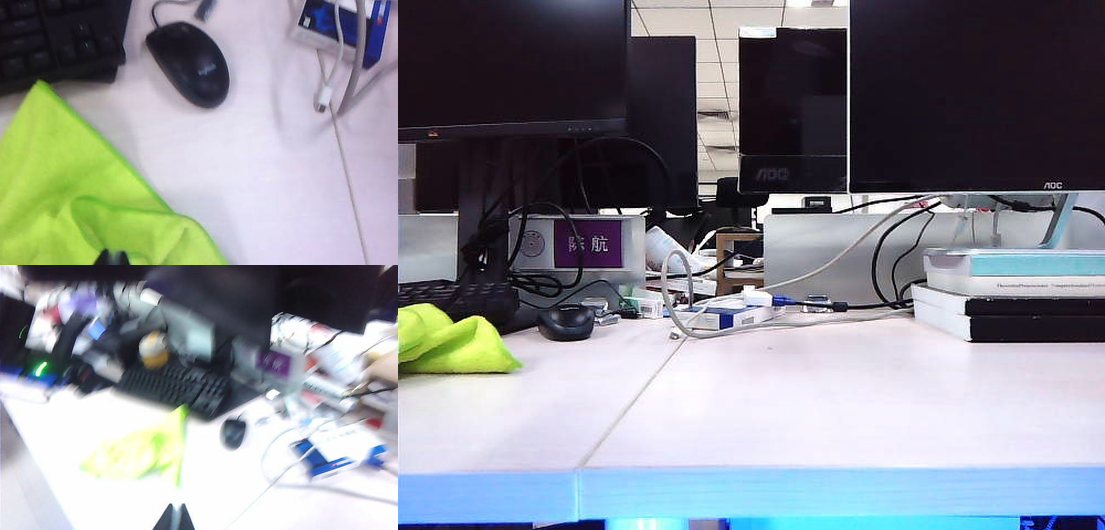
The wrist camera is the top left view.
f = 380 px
For the fingertips, which is closer: the mouse near (189, 63) or the rag near (68, 210)?
=> rag
